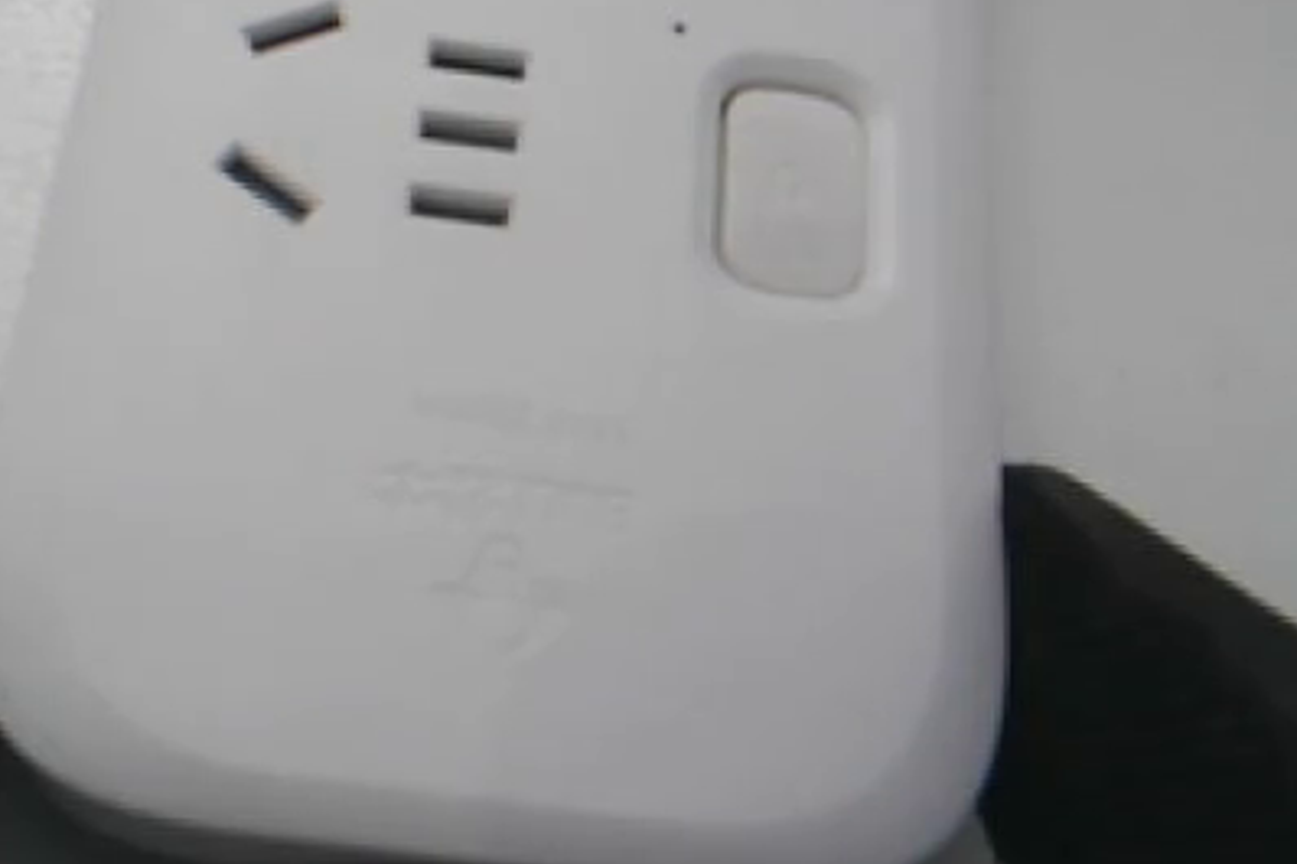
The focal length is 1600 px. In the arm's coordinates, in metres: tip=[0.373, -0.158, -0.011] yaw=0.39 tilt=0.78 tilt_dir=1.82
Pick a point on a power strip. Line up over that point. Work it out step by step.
Power strip: pixel (483, 330)
Where the gripper would land: (499, 648)
Error right in the picture ≈ -0.004 m
Error up in the picture ≈ 0.018 m
Picture right, in the arm's axes = (cos(yaw), sin(yaw)) = (cos(0.39), sin(0.39)) = (0.925, 0.380)
Picture up, in the arm's axes = (-sin(yaw), cos(yaw)) = (-0.380, 0.925)
Move = error right × picture right + error up × picture up = -0.004 × (0.925, 0.380) + 0.018 × (-0.380, 0.925) = (-0.011, 0.015) m
Target = tip + move = (0.373, -0.158) + (-0.011, 0.015) = (0.362, -0.143) m
Length of the move = √((-0.011)² + 0.015²) = 0.019 m
Lined up before moving (within 0.02 m)? 0.019 < 0.02, so yes
